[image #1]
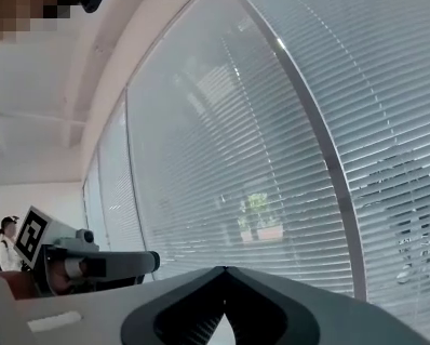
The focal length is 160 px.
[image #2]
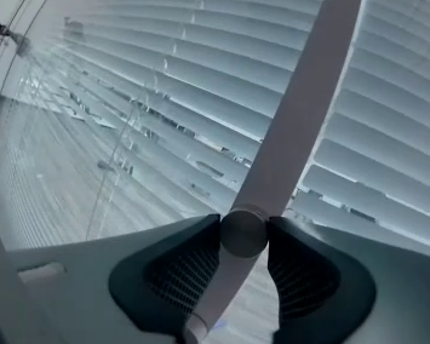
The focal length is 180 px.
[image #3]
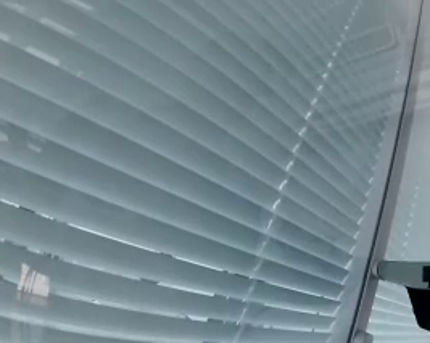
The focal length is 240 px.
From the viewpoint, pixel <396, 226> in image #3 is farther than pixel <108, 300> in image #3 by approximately 19 centimeters.
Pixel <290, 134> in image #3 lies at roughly 28 centimeters from the camera.
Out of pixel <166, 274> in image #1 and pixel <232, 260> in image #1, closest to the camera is pixel <232, 260> in image #1.
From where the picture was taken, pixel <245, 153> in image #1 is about 54 centimeters away.
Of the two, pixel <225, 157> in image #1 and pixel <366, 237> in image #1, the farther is pixel <225, 157> in image #1.
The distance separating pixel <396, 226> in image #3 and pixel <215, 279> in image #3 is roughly 37 centimeters.
